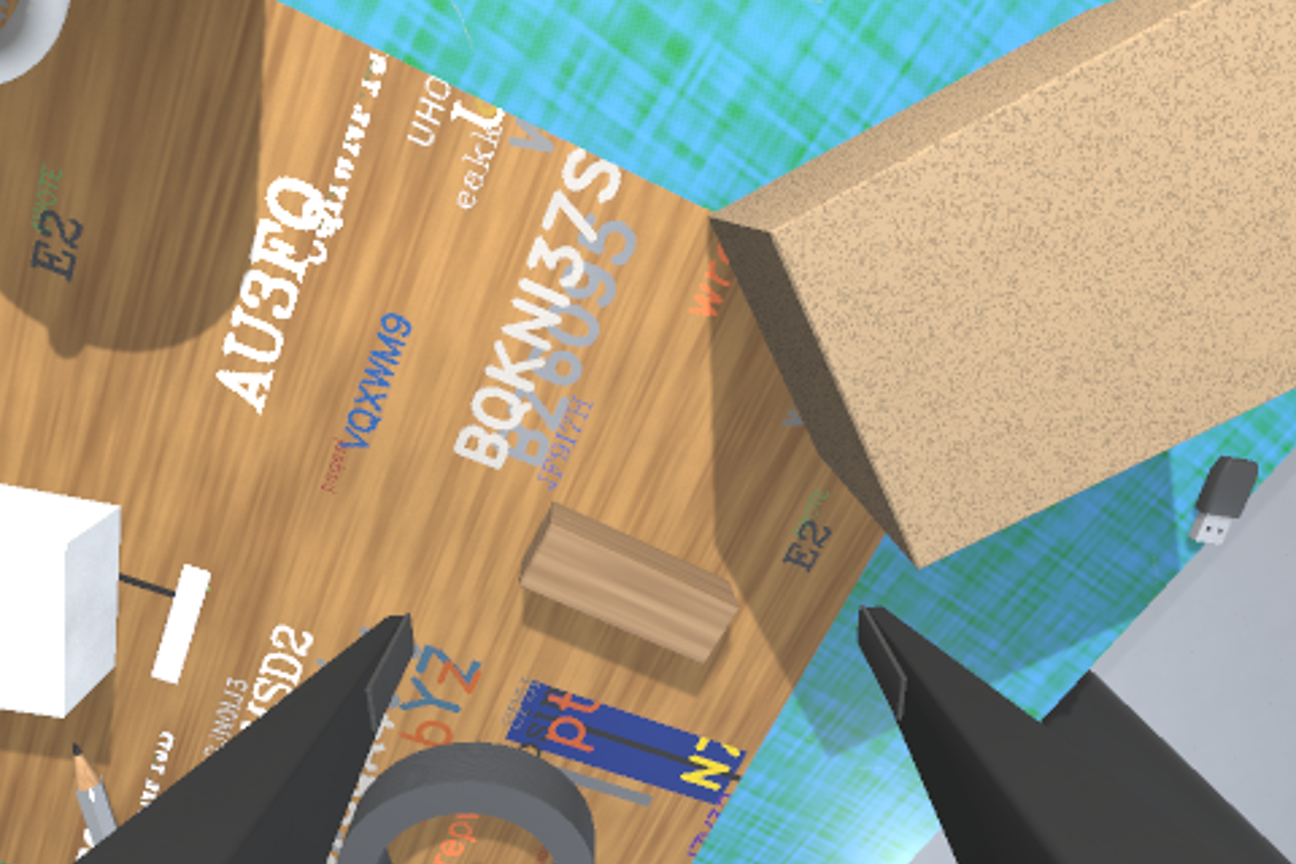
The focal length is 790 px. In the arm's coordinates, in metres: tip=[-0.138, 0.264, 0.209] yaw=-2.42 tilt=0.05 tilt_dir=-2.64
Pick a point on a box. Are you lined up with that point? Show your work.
Box: pixel (1089, 244)
Where the gripper would land: (615, 439)
Offset right in the picture ≈ 0.107 m
Offset up in the picture ≈ 0.073 m
Picture right, in the arm's axes = (cos(yaw), sin(yaw)) = (cos(-2.42), sin(-2.42)) = (-0.751, -0.661)
Picture up, in the arm's axes = (-sin(yaw), cos(yaw)) = (0.661, -0.751)
Move = offset right · picture right + offset up · picture up = 0.107 · (-0.751, -0.661) + 0.073 · (0.661, -0.751) = (-0.032, -0.126) m
New position = tip + move = (-0.138, 0.264) + (-0.032, -0.126) = (-0.170, 0.138) m
Distance to move = √((-0.032)² + (-0.126)²) = 0.130 m
Lined up (within 0.02 m)? 0.130 ≥ 0.02, so no
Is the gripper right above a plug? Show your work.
Plug: pixel (1224, 498)
Where the gripper would land: (615, 439)
Offset right in the picture ≈ 0.239 m
Offset up in the picture ≈ -0.031 m
Picture right, in the arm's axes = (cos(yaw), sin(yaw)) = (cos(-2.42), sin(-2.42)) = (-0.751, -0.661)
Picture up, in the arm's axes = (-sin(yaw), cos(yaw)) = (0.661, -0.751)
Move = offset right · picture right + offset up · picture up = 0.239 · (-0.751, -0.661) + (-0.031) · (0.661, -0.751) = (-0.200, -0.135) m
New position = tip + move = (-0.138, 0.264) + (-0.200, -0.135) = (-0.338, 0.129) m
Distance to move = √((-0.200)² + (-0.135)²) = 0.241 m
Lined up (within 0.02 m)? 0.241 ≥ 0.02, so no
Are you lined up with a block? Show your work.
Block: pixel (627, 584)
Where the gripper would land: (615, 439)
Offset right in the picture ≈ 0.002 m
Offset up in the picture ≈ -0.049 m
Picture right, in the arm's axes = (cos(yaw), sin(yaw)) = (cos(-2.42), sin(-2.42)) = (-0.751, -0.661)
Picture up, in the arm's axes = (-sin(yaw), cos(yaw)) = (0.661, -0.751)
Move = offset right · picture right + offset up · picture up = 0.002 · (-0.751, -0.661) + (-0.049) · (0.661, -0.751) = (-0.034, 0.035) m
New position = tip + move = (-0.138, 0.264) + (-0.034, 0.035) = (-0.172, 0.299) m
Distance to move = √((-0.034)² + 0.035²) = 0.049 m
Lined up (within 0.02 m)? 0.049 ≥ 0.02, so no
